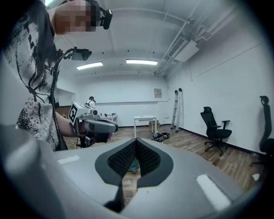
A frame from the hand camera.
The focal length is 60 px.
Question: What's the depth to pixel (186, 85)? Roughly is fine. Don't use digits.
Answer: Two hundred nineteen centimetres

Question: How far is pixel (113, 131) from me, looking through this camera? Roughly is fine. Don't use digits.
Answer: Seventeen centimetres

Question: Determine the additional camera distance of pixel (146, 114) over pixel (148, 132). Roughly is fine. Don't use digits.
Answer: Eighty-one centimetres

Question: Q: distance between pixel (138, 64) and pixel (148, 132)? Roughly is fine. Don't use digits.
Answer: Three hundred eighteen centimetres

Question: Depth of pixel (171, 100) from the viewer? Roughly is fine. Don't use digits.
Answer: Three hundred twenty-six centimetres

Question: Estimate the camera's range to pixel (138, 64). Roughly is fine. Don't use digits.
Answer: Two hundred seventy-nine centimetres

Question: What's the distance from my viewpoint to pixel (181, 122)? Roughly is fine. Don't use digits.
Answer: Two hundred fifty-nine centimetres

